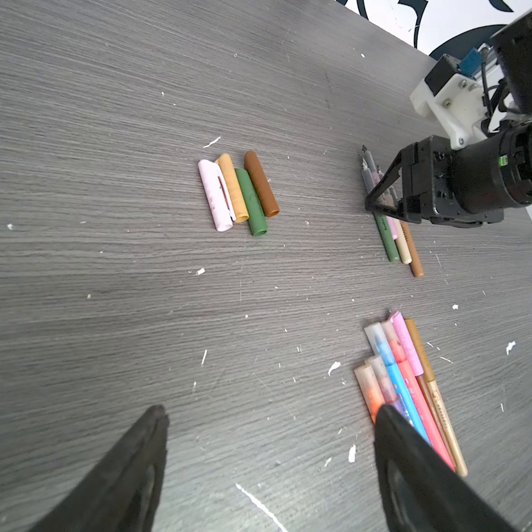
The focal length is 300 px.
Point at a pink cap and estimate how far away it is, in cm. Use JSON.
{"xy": [209, 169], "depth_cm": 24.8}
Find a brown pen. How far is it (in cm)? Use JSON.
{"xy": [436, 405], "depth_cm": 28.2}
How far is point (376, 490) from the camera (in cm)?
23.3
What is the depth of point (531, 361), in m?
0.415
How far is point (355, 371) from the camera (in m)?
0.260
